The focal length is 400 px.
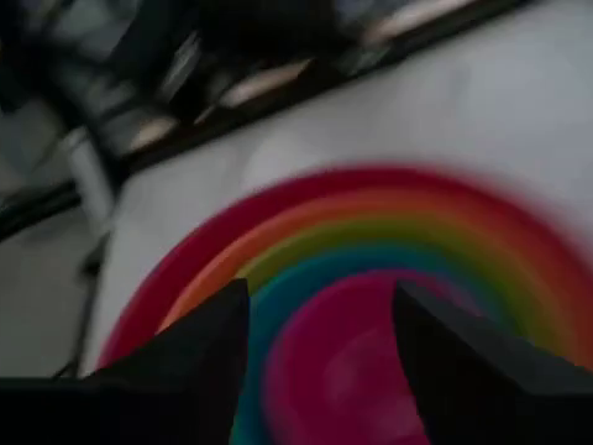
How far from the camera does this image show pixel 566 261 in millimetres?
180

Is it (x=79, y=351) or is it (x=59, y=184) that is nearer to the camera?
(x=79, y=351)

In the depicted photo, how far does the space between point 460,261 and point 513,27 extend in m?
0.45

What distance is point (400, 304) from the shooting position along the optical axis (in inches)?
3.85

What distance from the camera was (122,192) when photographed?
59.8 cm

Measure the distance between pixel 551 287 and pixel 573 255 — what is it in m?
0.02

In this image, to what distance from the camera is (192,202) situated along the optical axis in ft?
1.69

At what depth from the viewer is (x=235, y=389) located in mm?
86

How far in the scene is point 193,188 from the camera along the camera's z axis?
0.54 m

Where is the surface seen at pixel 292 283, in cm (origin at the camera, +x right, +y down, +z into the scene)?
(-0.3, 4.0, 26.1)

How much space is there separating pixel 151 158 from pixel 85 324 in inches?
11.63

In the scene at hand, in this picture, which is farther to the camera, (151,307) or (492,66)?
(492,66)

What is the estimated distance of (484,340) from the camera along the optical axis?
7.0cm

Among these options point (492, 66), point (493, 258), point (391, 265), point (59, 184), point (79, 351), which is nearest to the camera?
point (493, 258)

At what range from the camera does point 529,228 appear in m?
0.20

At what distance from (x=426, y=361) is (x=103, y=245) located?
52.3 cm

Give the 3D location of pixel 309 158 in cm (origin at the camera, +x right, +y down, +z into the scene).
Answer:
(1.5, -7.7, 48.7)

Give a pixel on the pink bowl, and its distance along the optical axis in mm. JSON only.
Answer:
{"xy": [340, 360], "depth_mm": 232}
